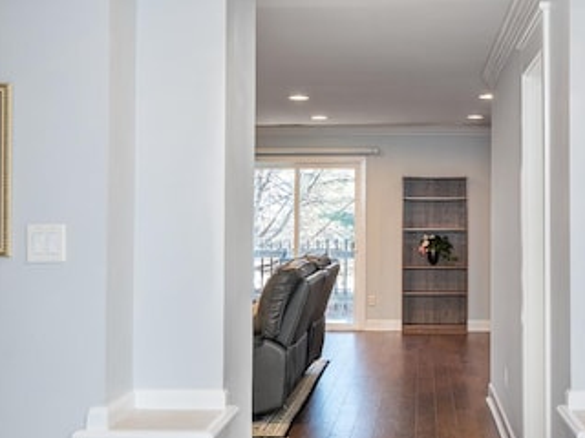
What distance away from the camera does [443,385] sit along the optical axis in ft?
21.5

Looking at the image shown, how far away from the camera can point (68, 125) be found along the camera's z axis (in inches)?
103

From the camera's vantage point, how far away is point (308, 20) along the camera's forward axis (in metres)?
4.38

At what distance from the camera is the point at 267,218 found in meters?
10.8

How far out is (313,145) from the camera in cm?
1035

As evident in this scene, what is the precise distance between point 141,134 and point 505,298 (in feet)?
9.44

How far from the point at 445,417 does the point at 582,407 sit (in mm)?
2988

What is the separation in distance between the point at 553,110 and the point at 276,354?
119 inches

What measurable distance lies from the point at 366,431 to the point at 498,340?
1039mm

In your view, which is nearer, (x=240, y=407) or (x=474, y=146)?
(x=240, y=407)

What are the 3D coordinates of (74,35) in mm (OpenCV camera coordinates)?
(-620, -525, 2620)

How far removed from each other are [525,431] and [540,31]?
5.93 ft

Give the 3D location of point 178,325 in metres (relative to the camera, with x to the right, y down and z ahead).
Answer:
(-0.36, 0.34, 2.78)

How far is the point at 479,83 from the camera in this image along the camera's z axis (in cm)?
633

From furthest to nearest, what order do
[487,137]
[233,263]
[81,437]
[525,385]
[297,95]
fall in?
[487,137] → [297,95] → [525,385] → [233,263] → [81,437]

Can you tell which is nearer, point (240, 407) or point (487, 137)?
point (240, 407)

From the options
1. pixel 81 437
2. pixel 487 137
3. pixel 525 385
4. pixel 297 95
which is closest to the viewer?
pixel 81 437

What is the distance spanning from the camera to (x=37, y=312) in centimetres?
261

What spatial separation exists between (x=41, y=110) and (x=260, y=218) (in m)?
8.19

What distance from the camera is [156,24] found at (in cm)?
283

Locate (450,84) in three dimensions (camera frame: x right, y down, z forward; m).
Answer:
(1.19, -1.01, 6.47)

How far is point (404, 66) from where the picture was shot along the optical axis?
5.73m

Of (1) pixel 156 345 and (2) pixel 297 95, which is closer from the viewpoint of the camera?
(1) pixel 156 345
